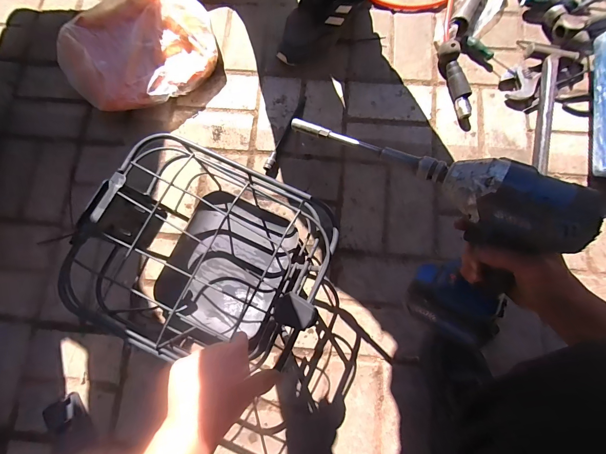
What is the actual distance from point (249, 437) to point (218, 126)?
2.070ft

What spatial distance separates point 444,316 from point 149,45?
802 millimetres

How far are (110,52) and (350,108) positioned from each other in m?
0.576

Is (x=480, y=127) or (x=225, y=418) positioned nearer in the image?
(x=225, y=418)

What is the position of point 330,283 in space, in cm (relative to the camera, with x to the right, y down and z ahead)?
(5.5, 11.3, 58.3)

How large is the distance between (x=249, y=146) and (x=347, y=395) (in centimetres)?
54.1

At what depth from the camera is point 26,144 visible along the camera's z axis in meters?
0.667

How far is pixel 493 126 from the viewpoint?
628 mm

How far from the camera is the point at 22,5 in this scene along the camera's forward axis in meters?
0.747

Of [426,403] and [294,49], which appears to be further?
[294,49]

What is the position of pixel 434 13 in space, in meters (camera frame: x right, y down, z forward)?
(0.314, -0.511, 0.699)

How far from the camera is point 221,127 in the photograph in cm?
66.1

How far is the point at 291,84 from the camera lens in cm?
67.4

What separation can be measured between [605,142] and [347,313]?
0.583m

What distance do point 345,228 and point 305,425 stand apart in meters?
0.375

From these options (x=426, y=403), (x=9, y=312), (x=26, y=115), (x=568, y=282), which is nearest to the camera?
(x=568, y=282)

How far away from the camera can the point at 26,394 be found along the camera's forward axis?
0.566 meters

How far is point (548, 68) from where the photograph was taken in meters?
0.608

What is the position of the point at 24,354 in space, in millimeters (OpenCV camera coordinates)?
(-545, 250, 574)

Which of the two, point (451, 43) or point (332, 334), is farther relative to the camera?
point (451, 43)

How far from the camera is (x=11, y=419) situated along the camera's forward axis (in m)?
0.553

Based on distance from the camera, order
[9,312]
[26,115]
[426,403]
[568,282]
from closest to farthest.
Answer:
[568,282] < [426,403] < [9,312] < [26,115]

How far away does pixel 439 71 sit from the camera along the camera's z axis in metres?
0.657
